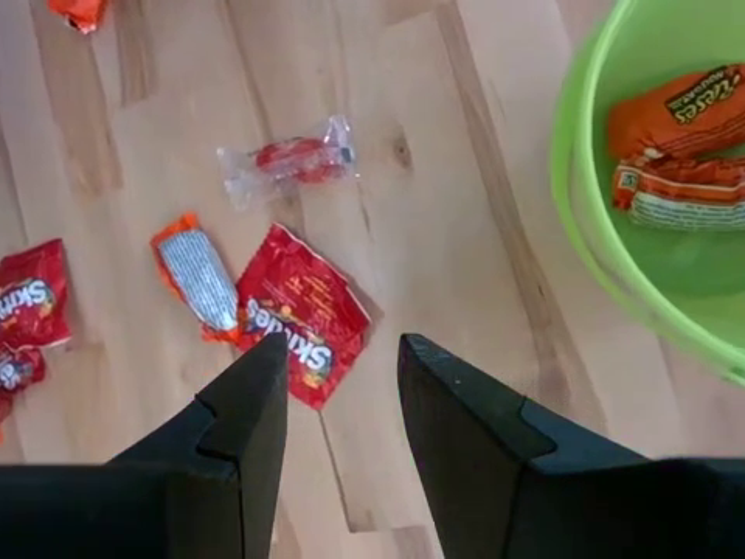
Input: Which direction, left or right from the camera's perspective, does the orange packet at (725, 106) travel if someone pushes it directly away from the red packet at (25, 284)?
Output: Right
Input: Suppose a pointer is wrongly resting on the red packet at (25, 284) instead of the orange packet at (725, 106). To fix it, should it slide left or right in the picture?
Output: Right
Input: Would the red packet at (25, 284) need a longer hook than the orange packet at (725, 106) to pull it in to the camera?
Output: Yes
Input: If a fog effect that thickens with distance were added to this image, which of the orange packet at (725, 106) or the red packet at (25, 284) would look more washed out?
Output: The red packet
